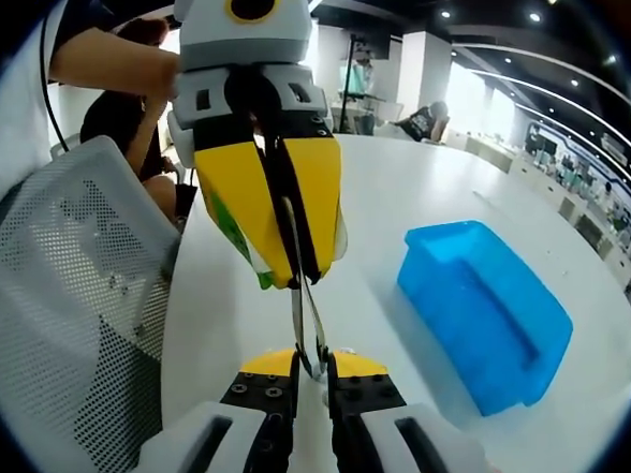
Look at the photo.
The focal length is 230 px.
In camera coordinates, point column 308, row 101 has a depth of 9.8cm.
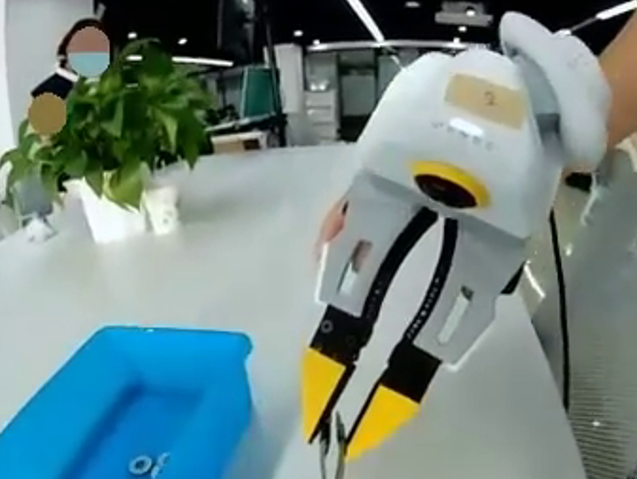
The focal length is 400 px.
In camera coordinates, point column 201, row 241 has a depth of 59.0cm.
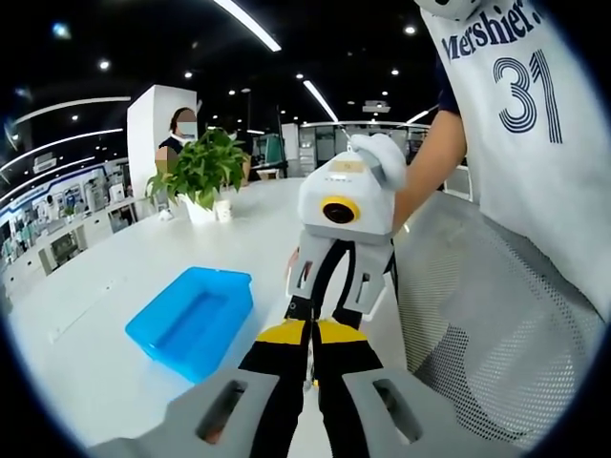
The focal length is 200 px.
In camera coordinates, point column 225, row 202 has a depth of 66.4cm.
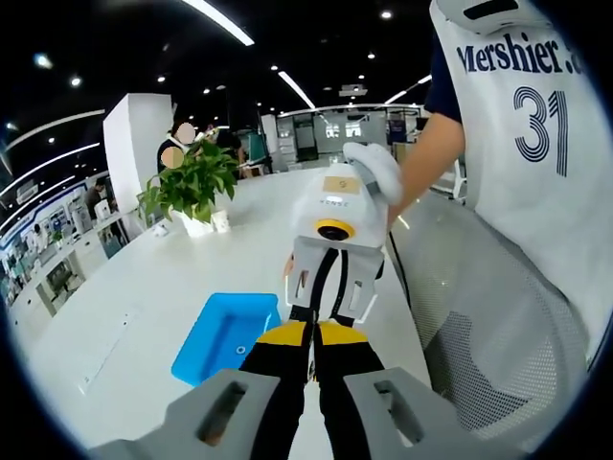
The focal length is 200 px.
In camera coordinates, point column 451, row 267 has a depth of 25.9cm.
